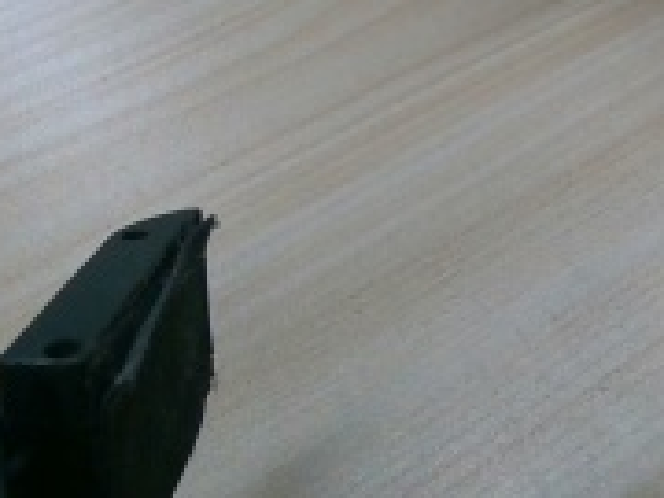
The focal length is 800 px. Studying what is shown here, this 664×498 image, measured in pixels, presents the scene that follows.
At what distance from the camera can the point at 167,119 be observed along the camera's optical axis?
0.534 ft

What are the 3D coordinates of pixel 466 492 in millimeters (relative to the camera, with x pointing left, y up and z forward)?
(-19, -34, 114)

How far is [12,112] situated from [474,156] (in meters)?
0.095

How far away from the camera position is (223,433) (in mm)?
123

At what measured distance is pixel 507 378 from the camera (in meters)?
0.123

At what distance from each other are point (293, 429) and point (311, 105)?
69mm

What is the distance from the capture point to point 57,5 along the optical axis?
188mm

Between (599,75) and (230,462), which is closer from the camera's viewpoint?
(230,462)

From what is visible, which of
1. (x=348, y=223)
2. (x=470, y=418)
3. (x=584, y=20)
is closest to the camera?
(x=470, y=418)

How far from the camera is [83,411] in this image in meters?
0.064

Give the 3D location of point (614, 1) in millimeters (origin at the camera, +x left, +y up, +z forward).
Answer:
(-63, 55, 172)

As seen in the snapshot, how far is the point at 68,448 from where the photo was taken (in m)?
0.065

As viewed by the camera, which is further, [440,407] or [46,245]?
[46,245]

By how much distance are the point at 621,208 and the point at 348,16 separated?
75 millimetres

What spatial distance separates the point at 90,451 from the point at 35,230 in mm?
94

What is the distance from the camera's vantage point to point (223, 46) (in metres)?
0.175

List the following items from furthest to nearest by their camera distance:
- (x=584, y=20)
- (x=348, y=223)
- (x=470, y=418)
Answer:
(x=584, y=20), (x=348, y=223), (x=470, y=418)

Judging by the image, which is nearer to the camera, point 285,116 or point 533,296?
point 533,296

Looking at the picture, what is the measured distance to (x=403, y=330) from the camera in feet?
0.427

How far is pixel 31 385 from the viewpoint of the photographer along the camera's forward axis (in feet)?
0.209

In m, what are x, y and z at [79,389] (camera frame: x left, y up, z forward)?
(0.019, -0.011, 0.063)

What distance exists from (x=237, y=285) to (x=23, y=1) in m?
0.101

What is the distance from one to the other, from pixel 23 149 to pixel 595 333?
114mm
